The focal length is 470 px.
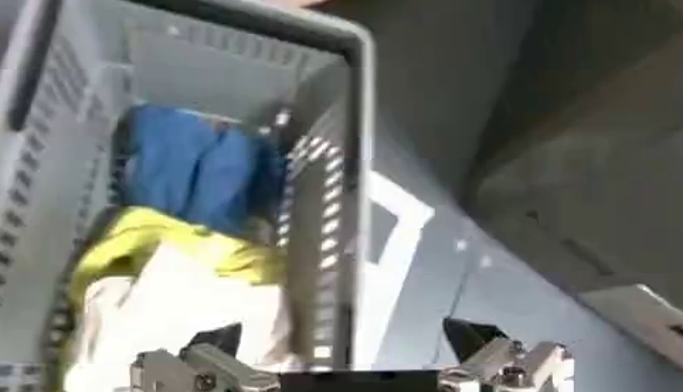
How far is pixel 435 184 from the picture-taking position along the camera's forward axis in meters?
0.738

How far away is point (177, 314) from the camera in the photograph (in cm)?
40.6

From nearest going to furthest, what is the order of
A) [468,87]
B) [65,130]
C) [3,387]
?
[3,387] < [65,130] < [468,87]

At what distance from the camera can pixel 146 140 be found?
52.9 cm

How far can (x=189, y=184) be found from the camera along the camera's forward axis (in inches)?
20.95

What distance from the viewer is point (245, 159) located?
0.561 meters

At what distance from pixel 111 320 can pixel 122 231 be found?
120 millimetres

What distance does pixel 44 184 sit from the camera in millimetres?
417

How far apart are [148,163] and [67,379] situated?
246 mm

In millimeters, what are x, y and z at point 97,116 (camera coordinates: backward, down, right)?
(-543, -93, -287)

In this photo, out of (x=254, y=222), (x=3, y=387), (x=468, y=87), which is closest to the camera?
(x=3, y=387)

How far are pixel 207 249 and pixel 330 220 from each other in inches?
5.35

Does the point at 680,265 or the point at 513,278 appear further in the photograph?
the point at 513,278

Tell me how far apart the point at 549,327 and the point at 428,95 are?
0.416m

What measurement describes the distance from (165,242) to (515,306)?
20.39 inches

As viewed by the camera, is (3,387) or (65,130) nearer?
(3,387)

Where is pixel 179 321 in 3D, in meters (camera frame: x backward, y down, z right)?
(-0.405, 0.112, -0.145)

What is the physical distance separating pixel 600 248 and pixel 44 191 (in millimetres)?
636

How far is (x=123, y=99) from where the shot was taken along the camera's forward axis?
1.910 ft

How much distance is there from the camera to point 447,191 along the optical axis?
74.0 cm

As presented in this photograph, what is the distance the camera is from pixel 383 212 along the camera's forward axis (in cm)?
68.9

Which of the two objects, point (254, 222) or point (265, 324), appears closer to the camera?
point (265, 324)

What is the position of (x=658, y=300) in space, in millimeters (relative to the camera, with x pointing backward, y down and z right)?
(-627, 141, 423)
